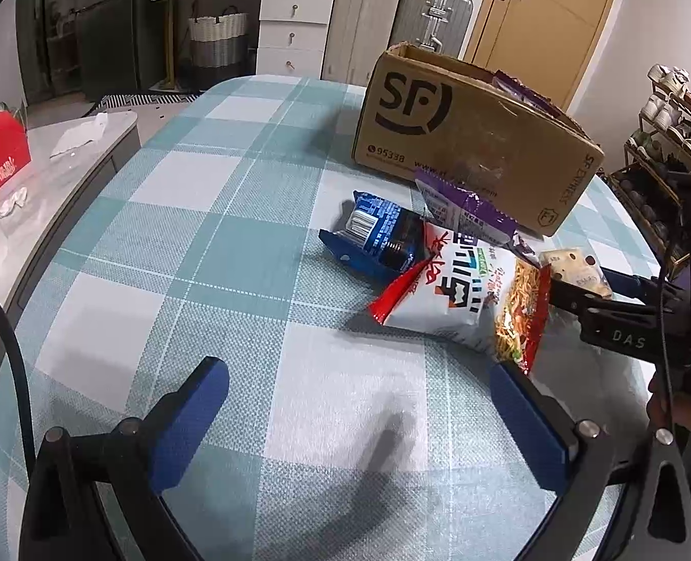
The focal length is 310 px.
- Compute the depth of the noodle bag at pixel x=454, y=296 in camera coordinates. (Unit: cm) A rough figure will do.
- about 17 centimeters
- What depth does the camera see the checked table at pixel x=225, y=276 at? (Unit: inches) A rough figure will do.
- about 8 inches
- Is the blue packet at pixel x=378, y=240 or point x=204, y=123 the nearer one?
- the blue packet at pixel x=378, y=240
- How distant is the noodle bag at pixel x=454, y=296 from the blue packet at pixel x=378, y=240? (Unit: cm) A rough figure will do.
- about 6 centimeters
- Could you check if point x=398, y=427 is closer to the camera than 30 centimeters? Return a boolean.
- true
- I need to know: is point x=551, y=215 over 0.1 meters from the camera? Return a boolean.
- true
